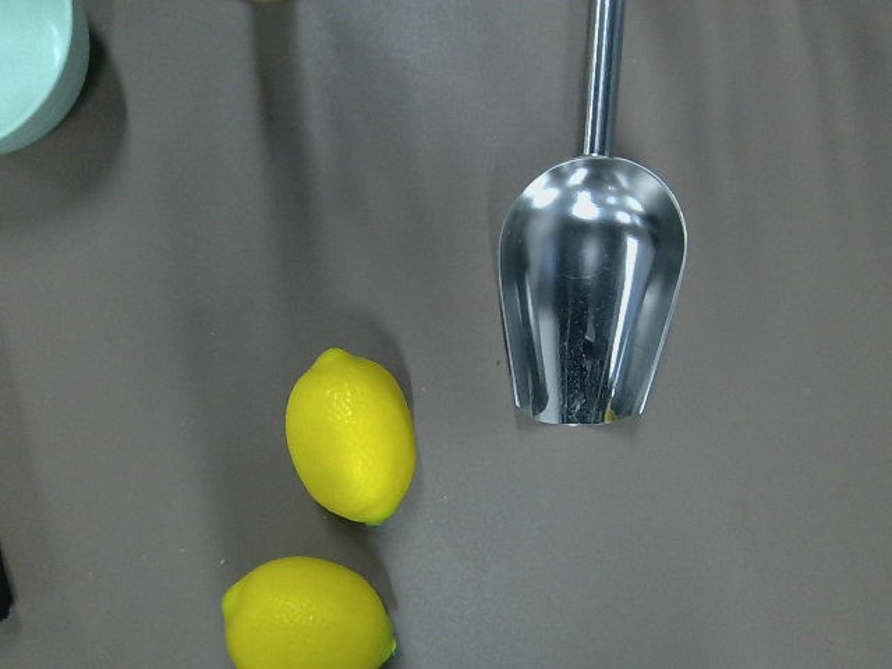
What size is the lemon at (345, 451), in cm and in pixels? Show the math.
Real size ≈ 7.6 cm
Edges: (325, 507), (377, 364)
Size in the image = √((377 - 325)² + (507 - 364)²) = 152 px
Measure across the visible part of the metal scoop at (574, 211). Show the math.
Real size ≈ 8.8 cm
Edges: (509, 211), (680, 211)
Size in the image = 680 - 509 = 171 px
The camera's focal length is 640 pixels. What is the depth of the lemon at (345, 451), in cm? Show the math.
Distance from the camera = focal length × real size / size in the image = 640 × 7.6 / 152 = 32.0 cm
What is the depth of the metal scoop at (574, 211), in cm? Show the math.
Distance from the camera = focal length × real size / size in the image = 640 × 8.8 / 171 = 32.9 cm
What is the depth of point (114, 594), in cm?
37.6
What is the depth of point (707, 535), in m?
0.377
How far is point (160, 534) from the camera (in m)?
0.375
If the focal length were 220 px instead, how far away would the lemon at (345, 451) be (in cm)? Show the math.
Distance from the camera = focal length × real size / size in the image = 220 × 7.6 / 152 = 11.0 cm
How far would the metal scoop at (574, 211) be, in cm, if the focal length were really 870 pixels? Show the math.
Distance from the camera = focal length × real size / size in the image = 870 × 8.8 / 171 = 44.8 cm
